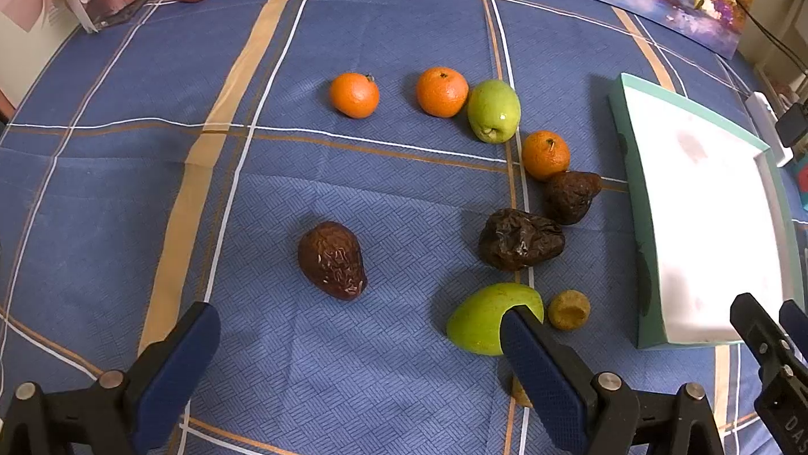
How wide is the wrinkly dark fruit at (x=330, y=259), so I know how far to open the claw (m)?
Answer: 0.033 m wide.
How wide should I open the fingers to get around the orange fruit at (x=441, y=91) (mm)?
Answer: About 36 mm, judging by the image.
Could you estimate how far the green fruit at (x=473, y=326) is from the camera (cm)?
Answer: Roughly 16.0 cm from the viewpoint.
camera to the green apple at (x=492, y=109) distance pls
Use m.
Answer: Close to 0.213 m.
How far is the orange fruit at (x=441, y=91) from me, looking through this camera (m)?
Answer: About 0.228 m from the camera.
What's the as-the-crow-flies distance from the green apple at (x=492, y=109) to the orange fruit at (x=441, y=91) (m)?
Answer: Looks like 0.037 m.
